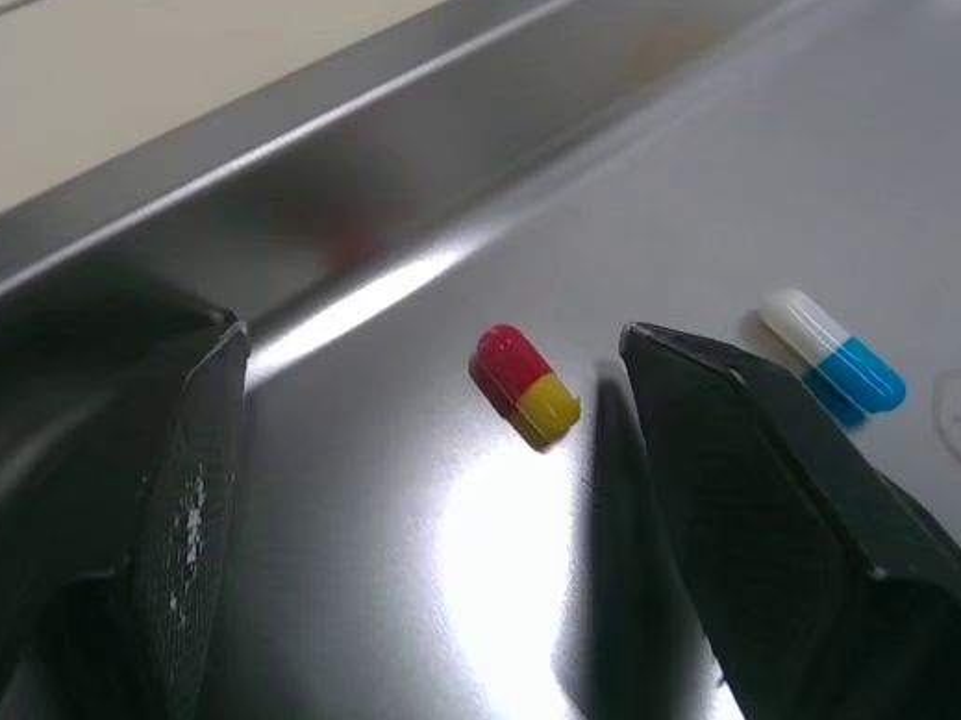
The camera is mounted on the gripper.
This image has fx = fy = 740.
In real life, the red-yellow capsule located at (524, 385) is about 19 mm long.
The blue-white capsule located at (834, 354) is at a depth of 112 mm.
